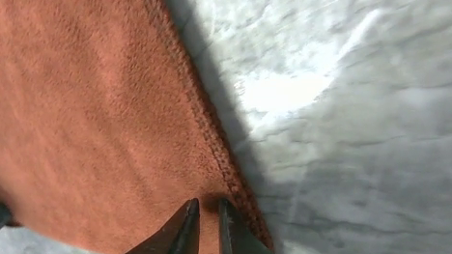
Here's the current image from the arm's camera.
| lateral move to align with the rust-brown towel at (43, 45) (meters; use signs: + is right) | -0.08 |
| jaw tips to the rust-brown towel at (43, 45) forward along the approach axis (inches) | 3 |
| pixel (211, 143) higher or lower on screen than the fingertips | higher |
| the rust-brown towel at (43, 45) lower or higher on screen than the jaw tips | higher |
